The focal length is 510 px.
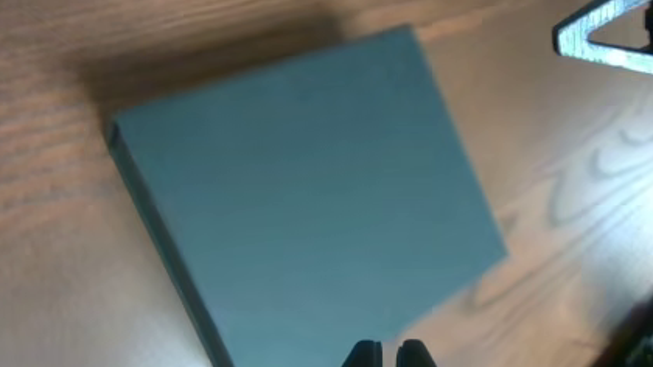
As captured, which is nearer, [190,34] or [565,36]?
[565,36]

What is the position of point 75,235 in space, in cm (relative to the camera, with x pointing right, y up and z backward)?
(-15.2, -3.2, -32.6)

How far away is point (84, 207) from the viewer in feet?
1.08

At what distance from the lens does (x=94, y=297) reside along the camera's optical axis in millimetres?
326

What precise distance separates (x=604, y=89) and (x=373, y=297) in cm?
43.9

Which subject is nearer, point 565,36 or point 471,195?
point 565,36

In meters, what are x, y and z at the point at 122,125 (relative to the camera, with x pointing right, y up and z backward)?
(-0.101, 0.029, -0.266)

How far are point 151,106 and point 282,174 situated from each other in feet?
0.25

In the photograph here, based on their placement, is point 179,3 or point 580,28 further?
point 179,3

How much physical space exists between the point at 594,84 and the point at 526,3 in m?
0.13

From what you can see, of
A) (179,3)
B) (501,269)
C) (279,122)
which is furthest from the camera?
(501,269)

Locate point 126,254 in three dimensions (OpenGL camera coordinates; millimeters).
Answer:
(-126, -45, -337)

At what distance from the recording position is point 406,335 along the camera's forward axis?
416 mm

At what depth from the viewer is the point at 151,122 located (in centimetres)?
27.2

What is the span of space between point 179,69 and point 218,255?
0.504ft

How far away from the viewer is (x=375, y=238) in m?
0.31

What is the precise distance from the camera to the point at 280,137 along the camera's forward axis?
0.30 meters

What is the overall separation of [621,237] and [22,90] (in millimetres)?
584

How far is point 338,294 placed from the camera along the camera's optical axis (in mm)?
300

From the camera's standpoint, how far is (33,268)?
1.034ft

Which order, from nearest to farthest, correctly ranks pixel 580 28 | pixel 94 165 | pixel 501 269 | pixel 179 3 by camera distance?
pixel 580 28 < pixel 94 165 < pixel 179 3 < pixel 501 269

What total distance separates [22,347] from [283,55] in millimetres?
255

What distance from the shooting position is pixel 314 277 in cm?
29.5
